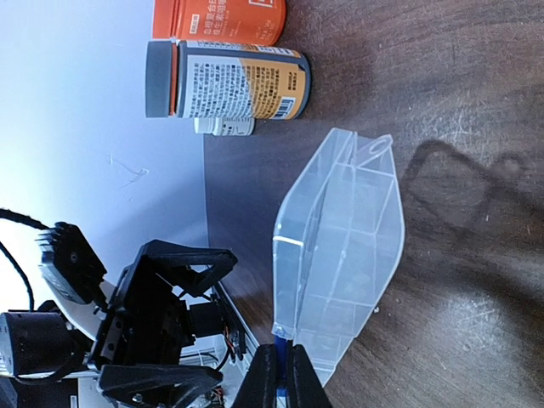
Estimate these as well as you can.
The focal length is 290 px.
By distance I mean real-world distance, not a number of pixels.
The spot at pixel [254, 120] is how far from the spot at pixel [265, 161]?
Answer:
5.0 cm or so.
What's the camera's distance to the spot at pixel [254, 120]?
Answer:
The spot at pixel [254, 120] sits about 28.8 cm away.
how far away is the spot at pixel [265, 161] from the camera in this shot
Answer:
Around 27.2 cm.
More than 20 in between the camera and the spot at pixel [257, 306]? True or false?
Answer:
False
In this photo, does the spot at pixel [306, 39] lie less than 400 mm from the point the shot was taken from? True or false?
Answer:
True
